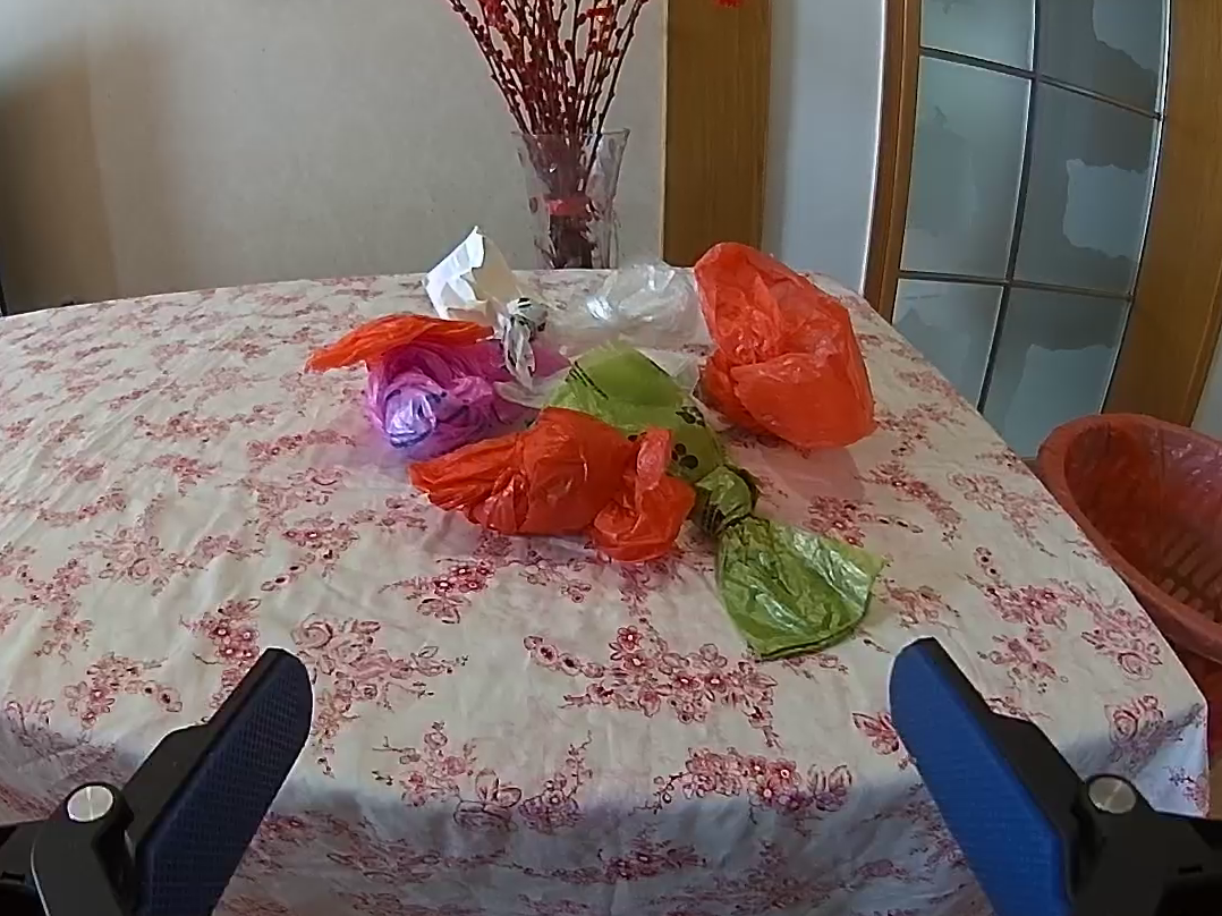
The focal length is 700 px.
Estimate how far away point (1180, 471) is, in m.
0.440
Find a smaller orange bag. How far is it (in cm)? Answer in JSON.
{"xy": [560, 485], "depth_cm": 29.7}
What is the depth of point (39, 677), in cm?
21.7
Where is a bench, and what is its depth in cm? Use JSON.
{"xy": [151, 485], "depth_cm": 34.9}
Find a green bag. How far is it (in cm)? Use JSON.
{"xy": [777, 575], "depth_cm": 28.7}
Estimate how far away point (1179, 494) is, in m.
0.445
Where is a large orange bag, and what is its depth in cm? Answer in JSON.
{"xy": [782, 362], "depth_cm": 35.1}
